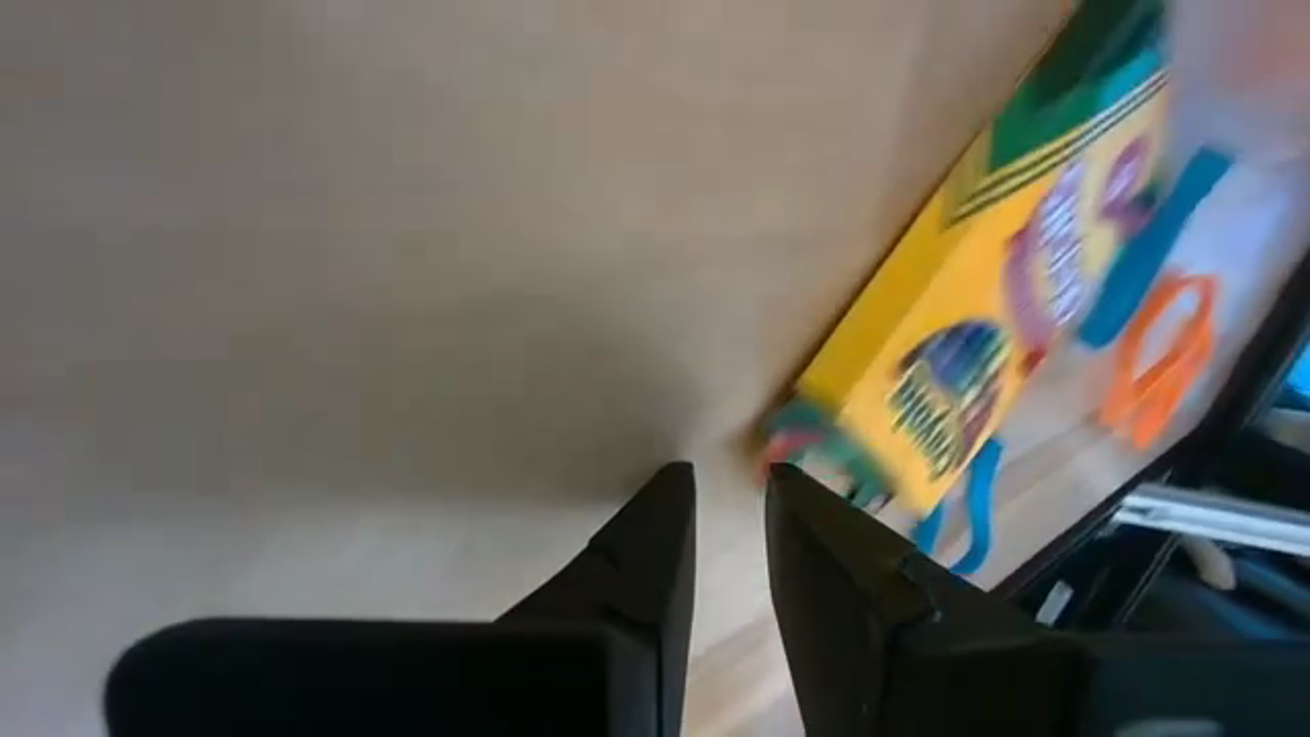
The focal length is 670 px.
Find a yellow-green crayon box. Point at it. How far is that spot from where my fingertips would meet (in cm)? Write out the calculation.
Where the fingertips would meet: pixel (722, 490), depth ≈ 11.0 cm
Yellow-green crayon box: pixel (985, 283), depth ≈ 12.3 cm
Forward = object depth - fingertip depth = 12.3 - 11.0 = 1.3 cm
Right of the fingertips ≈ 5.0 cm
Down from the fingertips ≈ -3.6 cm
Straight-line distance = sqrt(forward^2 + right^2 + down^2) = sqrt(1.3^2 + 5.0^2 + (-3.6)^2) = 6.3 cm
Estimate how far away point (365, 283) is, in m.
0.06
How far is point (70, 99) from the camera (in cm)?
4.5
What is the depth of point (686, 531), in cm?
8.1
